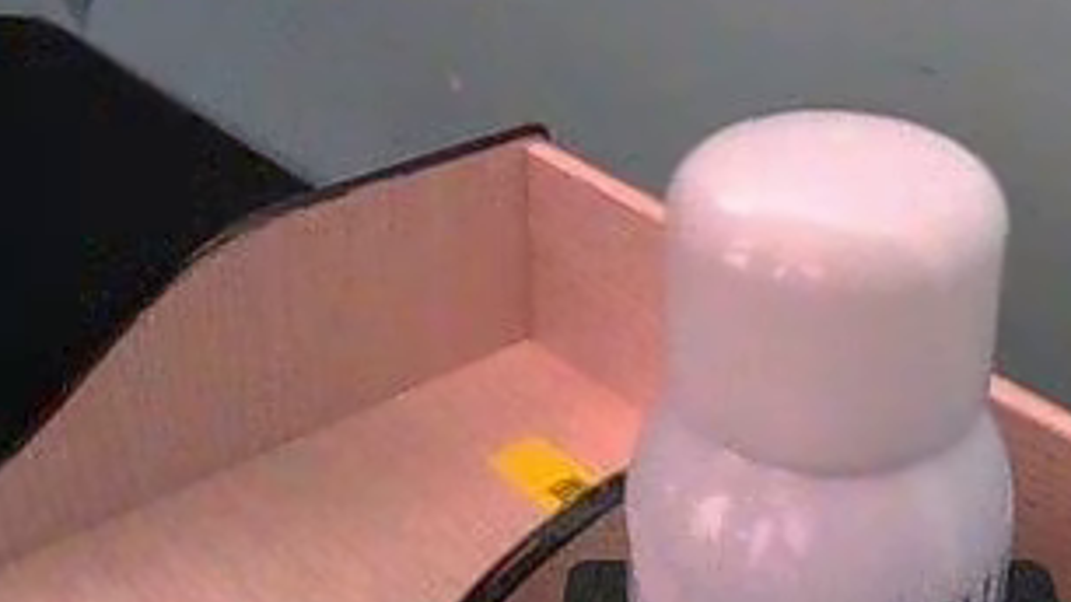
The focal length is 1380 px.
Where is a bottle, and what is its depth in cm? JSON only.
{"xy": [817, 477], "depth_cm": 12.5}
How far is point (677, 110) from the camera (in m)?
0.43
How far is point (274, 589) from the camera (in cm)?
26.3
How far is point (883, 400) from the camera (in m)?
0.12
